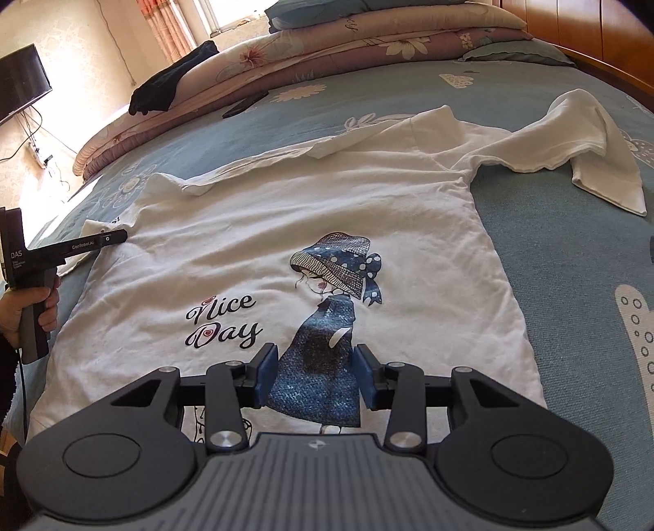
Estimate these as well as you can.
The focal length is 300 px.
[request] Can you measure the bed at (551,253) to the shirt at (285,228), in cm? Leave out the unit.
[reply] 22.5
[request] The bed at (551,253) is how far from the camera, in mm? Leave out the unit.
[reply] 174
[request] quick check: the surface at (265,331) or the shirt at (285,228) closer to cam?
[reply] surface at (265,331)
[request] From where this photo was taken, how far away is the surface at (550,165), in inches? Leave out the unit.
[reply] 8.9
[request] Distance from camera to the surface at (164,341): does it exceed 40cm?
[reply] No
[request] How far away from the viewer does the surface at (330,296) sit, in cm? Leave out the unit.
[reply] 20.9
